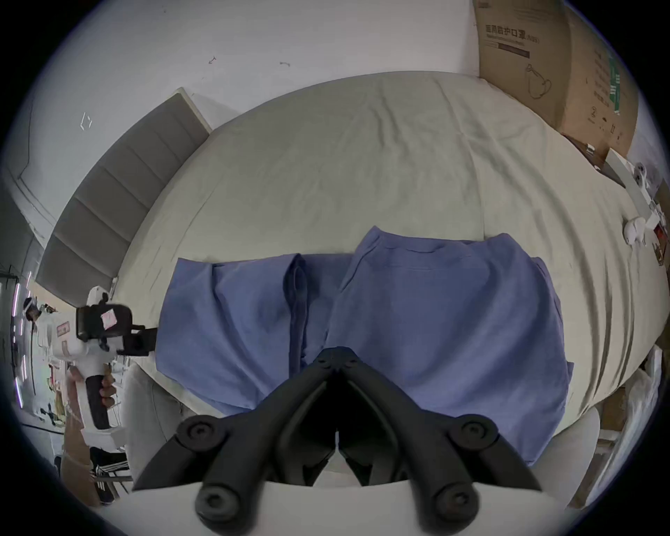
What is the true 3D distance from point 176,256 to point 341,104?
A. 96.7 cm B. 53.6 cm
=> B. 53.6 cm
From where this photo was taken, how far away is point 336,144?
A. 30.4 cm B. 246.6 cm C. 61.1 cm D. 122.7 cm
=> A. 30.4 cm
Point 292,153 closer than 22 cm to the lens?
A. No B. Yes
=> A. No
